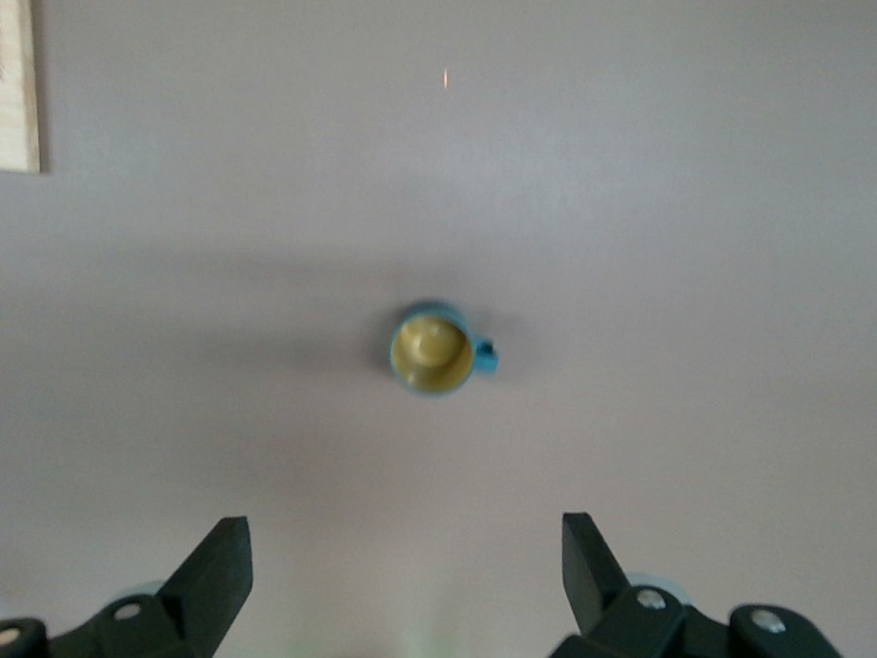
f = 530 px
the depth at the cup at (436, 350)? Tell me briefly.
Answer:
Roughly 585 millimeters.
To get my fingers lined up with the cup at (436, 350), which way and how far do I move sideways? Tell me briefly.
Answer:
Best guess: 9 millimeters right.
